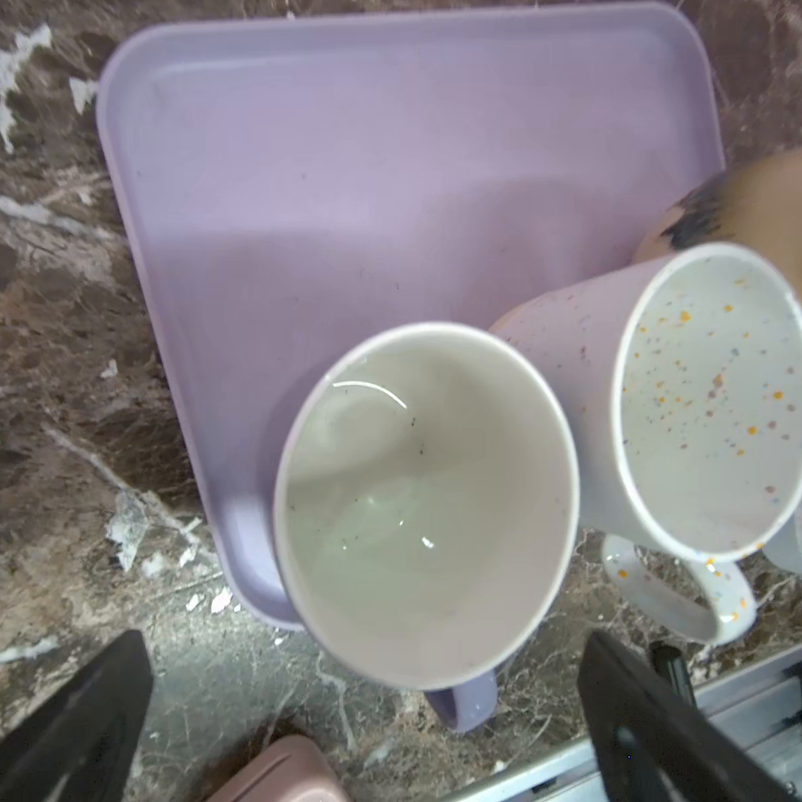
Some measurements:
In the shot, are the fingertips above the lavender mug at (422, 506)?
No.

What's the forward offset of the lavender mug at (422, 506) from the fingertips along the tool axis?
8.5 cm in the pointing direction.

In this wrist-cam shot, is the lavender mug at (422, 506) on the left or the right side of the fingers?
Hmm, right.

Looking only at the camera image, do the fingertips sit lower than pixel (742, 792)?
No.

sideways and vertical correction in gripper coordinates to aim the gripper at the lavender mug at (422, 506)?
You'd move 2.7 cm to the right and 3.2 cm down.

